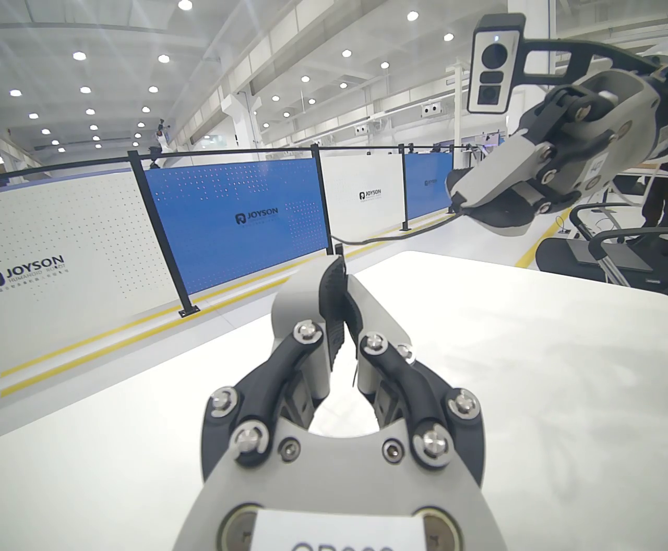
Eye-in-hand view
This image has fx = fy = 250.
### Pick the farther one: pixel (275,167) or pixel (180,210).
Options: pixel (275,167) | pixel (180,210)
pixel (275,167)

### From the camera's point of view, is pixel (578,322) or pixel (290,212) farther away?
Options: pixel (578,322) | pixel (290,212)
pixel (290,212)

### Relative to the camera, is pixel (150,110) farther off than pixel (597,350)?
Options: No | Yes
Yes

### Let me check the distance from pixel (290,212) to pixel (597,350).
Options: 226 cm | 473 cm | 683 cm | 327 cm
226 cm

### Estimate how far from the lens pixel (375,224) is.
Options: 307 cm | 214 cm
307 cm

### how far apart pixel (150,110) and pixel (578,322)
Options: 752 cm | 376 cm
752 cm

